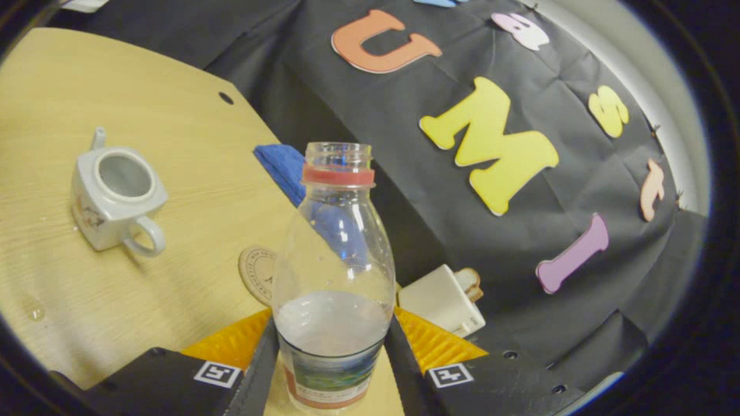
Give me the range from the camera to the spot at pixel (483, 81). Answer in centimeters.
Answer: 64.5
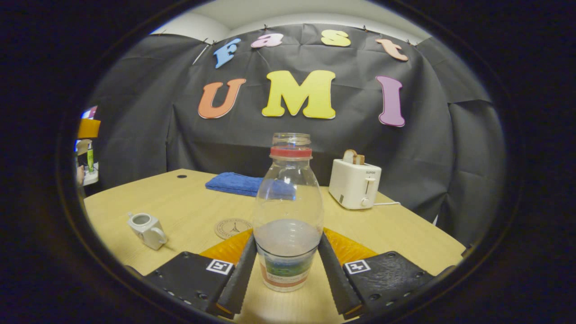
Give me the range from the camera to the spot at pixel (229, 227). Answer in centimeters.
Answer: 26.1
